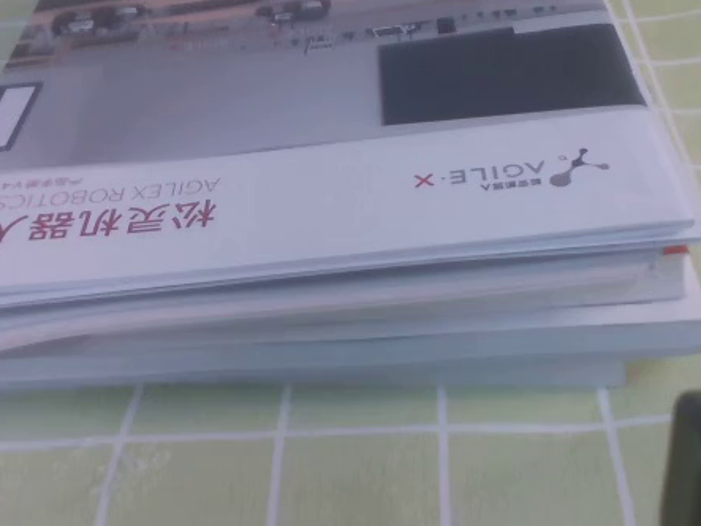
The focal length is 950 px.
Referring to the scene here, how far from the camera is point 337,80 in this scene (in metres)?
0.31

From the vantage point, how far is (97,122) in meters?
0.31

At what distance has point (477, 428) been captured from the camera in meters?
0.28

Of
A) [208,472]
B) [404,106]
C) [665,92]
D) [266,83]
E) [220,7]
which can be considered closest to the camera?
[208,472]

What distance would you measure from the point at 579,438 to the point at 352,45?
152 mm

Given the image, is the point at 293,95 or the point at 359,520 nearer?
the point at 359,520

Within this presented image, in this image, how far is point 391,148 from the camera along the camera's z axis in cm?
28.1

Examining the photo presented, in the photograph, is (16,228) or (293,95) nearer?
(16,228)

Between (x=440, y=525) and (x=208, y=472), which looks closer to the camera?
(x=440, y=525)

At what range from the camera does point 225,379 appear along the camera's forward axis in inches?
11.29

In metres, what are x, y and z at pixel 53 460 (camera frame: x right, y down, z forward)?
(-0.088, 0.058, 0.285)

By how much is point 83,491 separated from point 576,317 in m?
0.15

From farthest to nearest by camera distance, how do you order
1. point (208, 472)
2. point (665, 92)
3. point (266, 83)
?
point (665, 92) → point (266, 83) → point (208, 472)

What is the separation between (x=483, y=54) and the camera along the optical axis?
1.029ft

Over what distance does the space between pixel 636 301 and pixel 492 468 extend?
0.06 m

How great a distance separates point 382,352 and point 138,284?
0.07 m

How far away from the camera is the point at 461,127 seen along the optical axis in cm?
28.4

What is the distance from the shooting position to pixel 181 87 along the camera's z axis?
0.32m

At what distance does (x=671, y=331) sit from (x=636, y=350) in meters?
0.01

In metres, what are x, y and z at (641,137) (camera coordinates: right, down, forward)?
(0.082, -0.035, 0.269)

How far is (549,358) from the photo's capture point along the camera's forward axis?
27.6 centimetres

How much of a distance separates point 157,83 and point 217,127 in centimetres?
3.9

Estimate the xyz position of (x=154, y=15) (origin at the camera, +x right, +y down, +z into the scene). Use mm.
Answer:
(-73, -93, 364)
